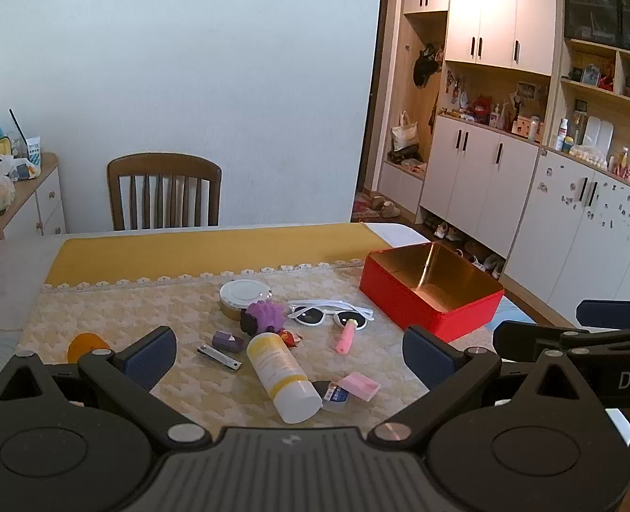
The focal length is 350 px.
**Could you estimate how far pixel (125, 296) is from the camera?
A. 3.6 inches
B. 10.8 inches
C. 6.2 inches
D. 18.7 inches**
D

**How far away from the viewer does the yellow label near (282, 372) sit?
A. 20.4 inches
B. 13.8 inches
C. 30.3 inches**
B

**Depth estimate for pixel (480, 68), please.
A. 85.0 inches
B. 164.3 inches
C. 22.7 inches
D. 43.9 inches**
A

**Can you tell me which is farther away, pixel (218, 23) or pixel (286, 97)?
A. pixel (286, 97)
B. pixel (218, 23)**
A

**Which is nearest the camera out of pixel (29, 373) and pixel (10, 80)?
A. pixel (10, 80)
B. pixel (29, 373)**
B

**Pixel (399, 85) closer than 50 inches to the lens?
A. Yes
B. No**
B

